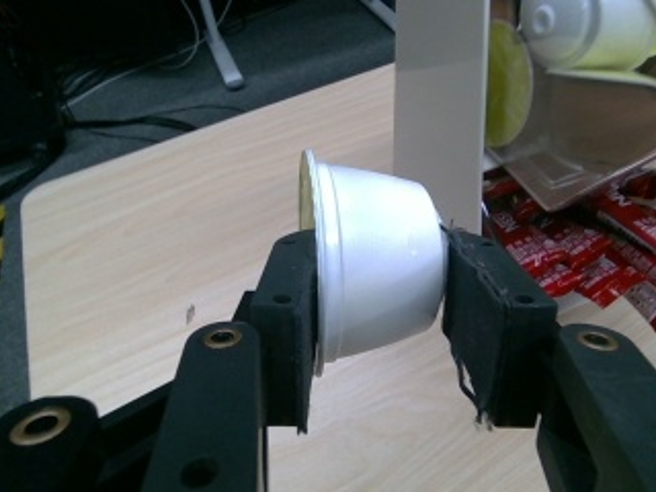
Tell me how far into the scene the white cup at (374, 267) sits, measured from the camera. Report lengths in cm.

9.2 cm

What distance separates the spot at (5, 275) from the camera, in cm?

126.6 cm

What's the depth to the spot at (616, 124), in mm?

148 mm

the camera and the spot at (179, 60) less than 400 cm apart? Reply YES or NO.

YES

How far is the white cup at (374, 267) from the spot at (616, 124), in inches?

4.5 in

